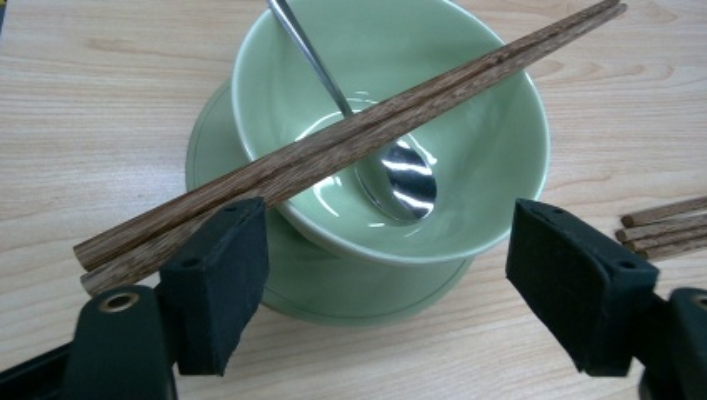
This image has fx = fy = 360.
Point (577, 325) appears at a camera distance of 7.3 centimetres.
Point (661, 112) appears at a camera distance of 28.0 centimetres.
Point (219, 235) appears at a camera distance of 7.5 centimetres.
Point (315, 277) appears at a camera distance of 16.6 centimetres.
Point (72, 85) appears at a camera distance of 17.6 centimetres.
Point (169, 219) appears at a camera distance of 9.1 centimetres.
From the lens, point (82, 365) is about 5.0 centimetres away.
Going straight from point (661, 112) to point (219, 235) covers 34.5 centimetres.
